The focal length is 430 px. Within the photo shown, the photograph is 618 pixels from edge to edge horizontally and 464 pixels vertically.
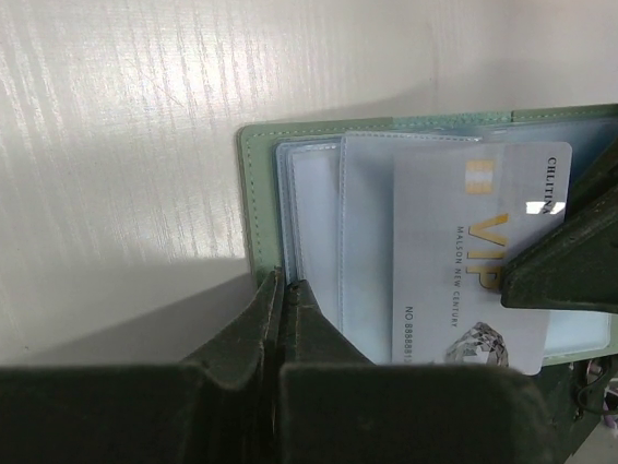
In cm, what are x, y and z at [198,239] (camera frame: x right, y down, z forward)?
(-3.5, 0.2, 13.6)

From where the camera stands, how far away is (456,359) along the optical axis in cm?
15.4

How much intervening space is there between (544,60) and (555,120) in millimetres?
148

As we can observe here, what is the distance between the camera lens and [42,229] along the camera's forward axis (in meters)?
0.109

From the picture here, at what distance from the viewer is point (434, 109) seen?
0.201 meters

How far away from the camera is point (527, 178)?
0.132 m

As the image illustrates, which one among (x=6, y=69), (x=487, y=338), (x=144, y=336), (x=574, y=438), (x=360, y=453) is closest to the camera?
(x=360, y=453)

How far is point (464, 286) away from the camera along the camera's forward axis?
0.477ft

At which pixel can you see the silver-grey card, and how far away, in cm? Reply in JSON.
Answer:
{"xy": [472, 244], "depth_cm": 14.0}

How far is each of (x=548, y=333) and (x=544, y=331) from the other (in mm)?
17

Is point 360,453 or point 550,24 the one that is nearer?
point 360,453

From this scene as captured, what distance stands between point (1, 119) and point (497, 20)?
231 mm

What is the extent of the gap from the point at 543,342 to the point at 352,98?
0.115 m

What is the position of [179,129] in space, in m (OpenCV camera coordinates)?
(-0.039, -0.031, 0.128)

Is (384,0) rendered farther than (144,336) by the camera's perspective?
Yes

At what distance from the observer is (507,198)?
134 millimetres

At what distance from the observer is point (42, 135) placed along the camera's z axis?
107 millimetres

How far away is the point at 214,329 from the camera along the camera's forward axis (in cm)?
14.2
